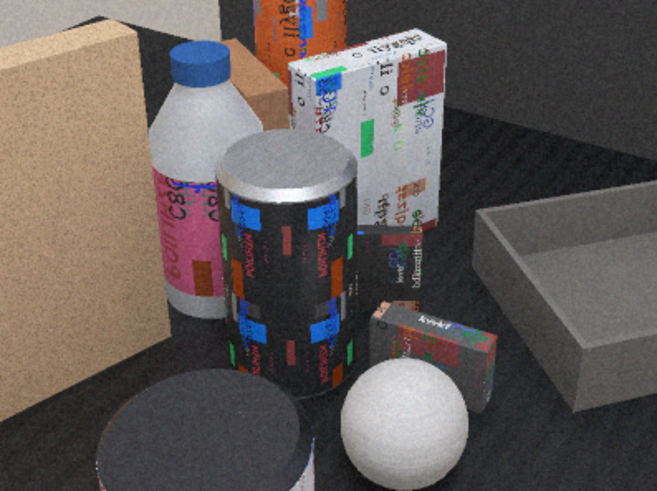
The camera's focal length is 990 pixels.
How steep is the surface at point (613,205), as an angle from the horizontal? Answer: 90 deg
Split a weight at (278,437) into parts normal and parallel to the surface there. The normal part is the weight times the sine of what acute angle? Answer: 90 deg
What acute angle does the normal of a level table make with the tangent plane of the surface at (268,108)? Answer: 0 deg
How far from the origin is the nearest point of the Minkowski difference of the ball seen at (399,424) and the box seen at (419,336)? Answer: 2.1 centimeters
